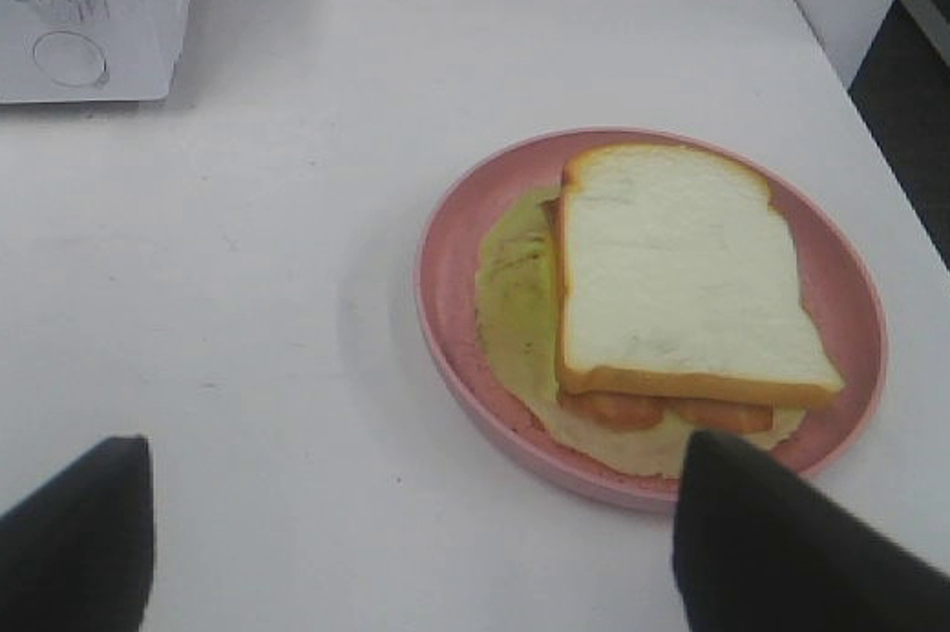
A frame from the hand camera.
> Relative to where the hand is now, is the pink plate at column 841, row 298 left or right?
Right
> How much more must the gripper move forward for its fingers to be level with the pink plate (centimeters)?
28.8 cm
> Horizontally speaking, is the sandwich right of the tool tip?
Yes
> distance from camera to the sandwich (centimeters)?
37.6 cm
